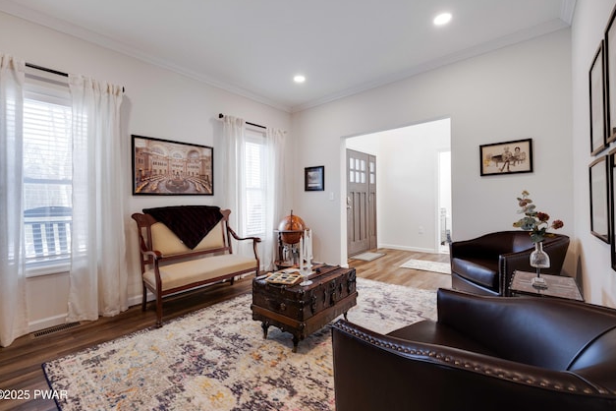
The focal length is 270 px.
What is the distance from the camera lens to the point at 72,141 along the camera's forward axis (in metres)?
2.57

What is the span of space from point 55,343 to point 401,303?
126 inches

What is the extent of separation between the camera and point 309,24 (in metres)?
2.64

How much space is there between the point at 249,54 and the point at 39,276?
3105 mm

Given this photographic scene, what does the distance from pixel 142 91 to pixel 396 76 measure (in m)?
3.23

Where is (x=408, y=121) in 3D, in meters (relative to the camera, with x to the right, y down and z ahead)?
(1.37, -1.15, 3.66)

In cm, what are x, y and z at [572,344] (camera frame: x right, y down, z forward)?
(90, 48, 92)

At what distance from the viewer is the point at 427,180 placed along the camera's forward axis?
564 centimetres

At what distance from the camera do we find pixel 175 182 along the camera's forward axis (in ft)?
11.1

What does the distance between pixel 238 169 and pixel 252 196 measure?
0.53 m

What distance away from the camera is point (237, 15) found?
98.8 inches

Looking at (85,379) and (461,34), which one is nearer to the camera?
(85,379)

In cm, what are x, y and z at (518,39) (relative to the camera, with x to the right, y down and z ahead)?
(225, -177, 286)

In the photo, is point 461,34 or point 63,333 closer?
point 63,333

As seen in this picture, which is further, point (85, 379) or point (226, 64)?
point (226, 64)

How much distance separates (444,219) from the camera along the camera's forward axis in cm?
635

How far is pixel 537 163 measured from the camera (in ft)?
9.21

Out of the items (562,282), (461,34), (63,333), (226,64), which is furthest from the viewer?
(226,64)

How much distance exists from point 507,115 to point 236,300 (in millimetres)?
3687

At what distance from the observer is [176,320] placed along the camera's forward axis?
2.64 meters

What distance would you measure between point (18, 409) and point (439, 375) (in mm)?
2271

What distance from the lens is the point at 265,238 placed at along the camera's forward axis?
14.4 ft

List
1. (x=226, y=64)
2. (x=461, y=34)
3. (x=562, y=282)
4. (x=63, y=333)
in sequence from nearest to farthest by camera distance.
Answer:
(x=562, y=282) < (x=63, y=333) < (x=461, y=34) < (x=226, y=64)
